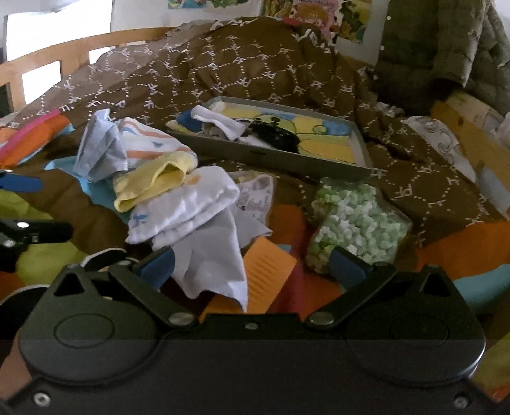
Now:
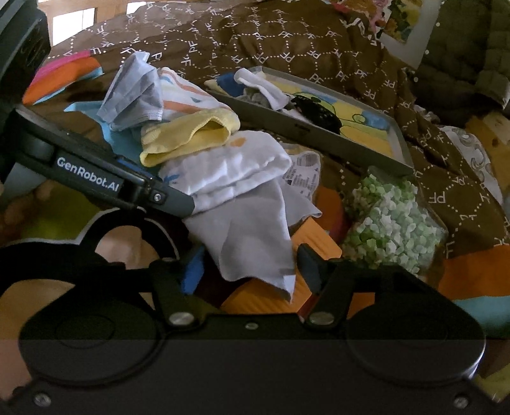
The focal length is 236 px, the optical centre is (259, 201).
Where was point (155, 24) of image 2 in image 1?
[115, 70]
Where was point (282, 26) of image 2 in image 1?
[236, 52]
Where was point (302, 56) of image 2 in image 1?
[258, 79]
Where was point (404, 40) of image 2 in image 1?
[359, 39]
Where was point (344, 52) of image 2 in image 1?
[298, 66]
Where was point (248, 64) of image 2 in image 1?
[208, 96]
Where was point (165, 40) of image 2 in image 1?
[126, 86]
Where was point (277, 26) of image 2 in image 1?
[231, 53]
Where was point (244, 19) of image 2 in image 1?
[199, 51]
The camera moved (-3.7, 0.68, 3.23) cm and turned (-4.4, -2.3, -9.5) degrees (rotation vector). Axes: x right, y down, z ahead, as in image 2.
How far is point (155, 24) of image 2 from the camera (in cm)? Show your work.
Match in image 1: (115, 70)
Lens distortion: too large to triangulate
Estimated depth: about 48.1 cm
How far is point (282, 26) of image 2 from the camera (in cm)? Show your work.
Match in image 1: (236, 52)
Lens distortion: too large to triangulate
Estimated depth: about 58.5 cm
